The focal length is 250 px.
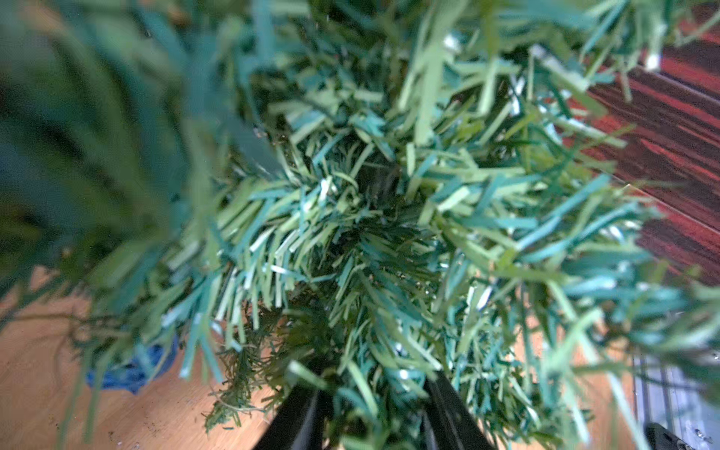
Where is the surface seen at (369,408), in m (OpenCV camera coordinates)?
(0.000, 0.045, 0.067)

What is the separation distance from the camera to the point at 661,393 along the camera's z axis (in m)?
0.35

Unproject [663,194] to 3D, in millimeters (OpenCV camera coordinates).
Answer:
(412, -44, 352)

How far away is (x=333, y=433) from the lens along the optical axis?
6.1cm

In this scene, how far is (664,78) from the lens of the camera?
11.49 inches

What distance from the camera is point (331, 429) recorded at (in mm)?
62

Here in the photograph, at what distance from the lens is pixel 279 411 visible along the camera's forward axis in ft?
0.22

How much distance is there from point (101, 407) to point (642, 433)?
0.59 m

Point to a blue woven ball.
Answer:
[132,374]

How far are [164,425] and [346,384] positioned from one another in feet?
0.87

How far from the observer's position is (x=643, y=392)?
344mm

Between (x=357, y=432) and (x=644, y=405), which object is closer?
(x=357, y=432)

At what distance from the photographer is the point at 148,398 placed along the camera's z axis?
0.24 meters

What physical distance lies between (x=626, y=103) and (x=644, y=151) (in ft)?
0.23

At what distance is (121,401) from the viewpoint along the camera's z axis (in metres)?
0.23

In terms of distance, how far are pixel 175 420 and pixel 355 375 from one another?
263 mm
